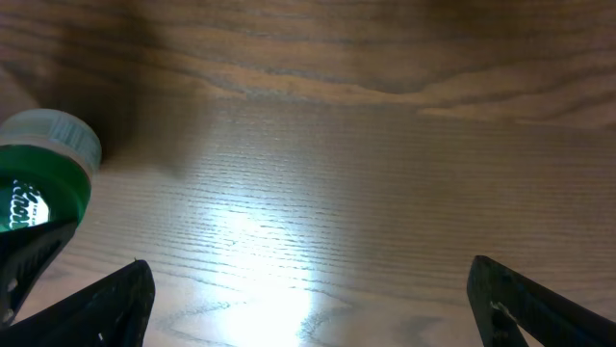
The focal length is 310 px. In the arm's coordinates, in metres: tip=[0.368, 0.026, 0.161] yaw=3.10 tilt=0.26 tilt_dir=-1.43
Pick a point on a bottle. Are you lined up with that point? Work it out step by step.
Bottle: at (50, 144)
Where the gripper would land: (316, 179)
Offset right in the image ≈ -0.180 m
Offset up in the image ≈ 0.034 m
Image right, in the arm's axes = (cos(yaw), sin(yaw)) = (cos(3.10), sin(3.10)) = (-0.999, 0.042)
Image up, in the arm's axes = (-sin(yaw), cos(yaw)) = (-0.042, -0.999)
Move = offset right · image right + offset up · image up = -0.180 · (-0.999, 0.042) + 0.034 · (-0.042, -0.999) = (0.178, -0.042) m
Goal = tip + move = (0.368, 0.026) + (0.178, -0.042) = (0.546, -0.016) m
Length of the move = √(0.178² + (-0.042)²) = 0.183 m
Lined up (within 0.02 m)? 0.183 ≥ 0.02, so no
